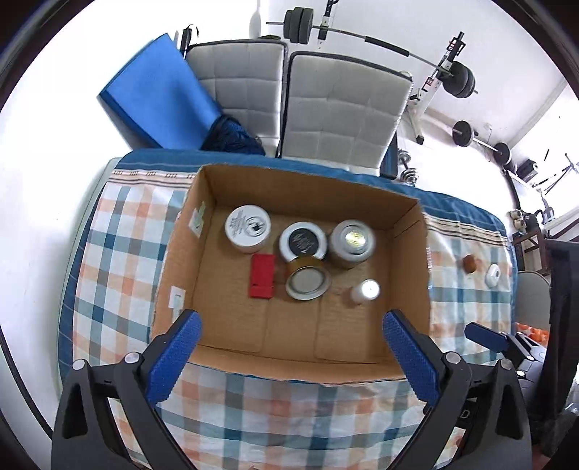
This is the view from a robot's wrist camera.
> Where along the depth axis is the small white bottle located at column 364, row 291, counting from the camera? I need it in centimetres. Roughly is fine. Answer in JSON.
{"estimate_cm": 31}
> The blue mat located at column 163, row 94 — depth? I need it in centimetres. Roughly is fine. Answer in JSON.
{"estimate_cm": 47}
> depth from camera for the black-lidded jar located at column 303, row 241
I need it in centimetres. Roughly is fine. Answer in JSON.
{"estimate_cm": 35}
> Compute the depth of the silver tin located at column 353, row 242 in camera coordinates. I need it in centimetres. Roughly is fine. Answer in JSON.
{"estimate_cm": 32}
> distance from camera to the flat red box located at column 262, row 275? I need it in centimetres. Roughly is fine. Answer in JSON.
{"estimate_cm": 34}
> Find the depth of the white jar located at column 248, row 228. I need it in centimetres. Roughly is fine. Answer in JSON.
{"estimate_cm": 33}
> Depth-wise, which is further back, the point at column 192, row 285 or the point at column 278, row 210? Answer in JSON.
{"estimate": "point at column 278, row 210"}
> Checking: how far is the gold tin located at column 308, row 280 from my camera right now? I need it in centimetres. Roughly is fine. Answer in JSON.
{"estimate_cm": 32}
